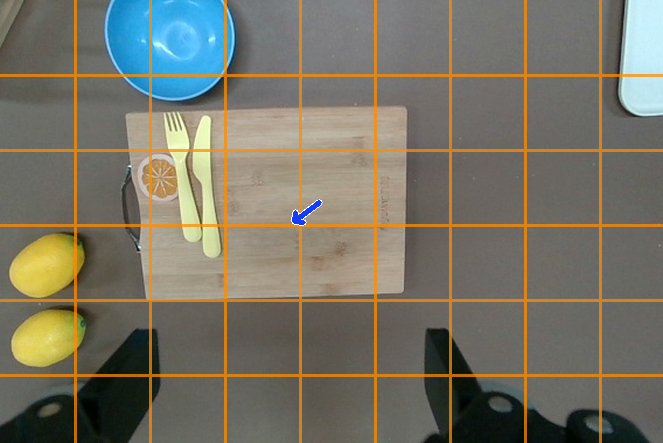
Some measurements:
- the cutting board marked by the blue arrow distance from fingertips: 397mm
